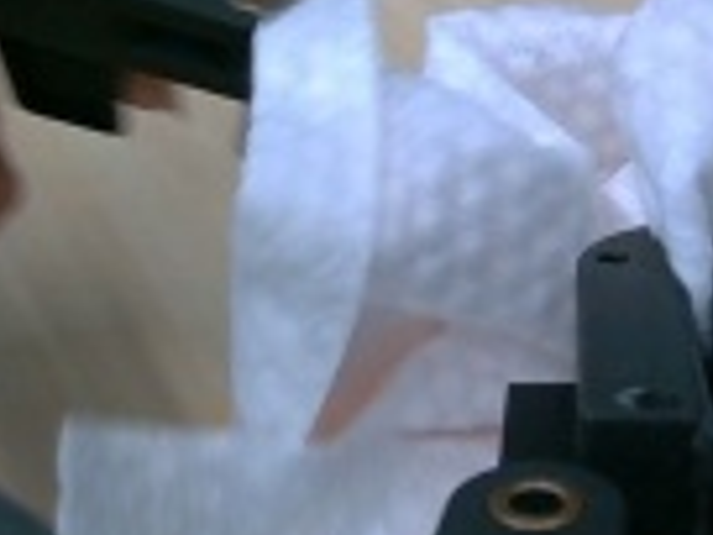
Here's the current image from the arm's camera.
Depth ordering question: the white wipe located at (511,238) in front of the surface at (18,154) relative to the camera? Yes.
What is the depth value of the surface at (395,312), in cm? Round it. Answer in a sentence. The surface at (395,312) appears at a camera distance of 11 centimetres.
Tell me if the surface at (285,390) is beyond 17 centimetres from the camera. No.
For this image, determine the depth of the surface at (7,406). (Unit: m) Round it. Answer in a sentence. The depth of the surface at (7,406) is 0.26 metres.
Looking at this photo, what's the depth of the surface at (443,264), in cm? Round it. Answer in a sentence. The surface at (443,264) appears at a camera distance of 11 centimetres.
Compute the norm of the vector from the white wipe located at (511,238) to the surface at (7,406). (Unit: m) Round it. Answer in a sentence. Measured in 3D, the distance from the white wipe located at (511,238) to the surface at (7,406) is 0.17 metres.
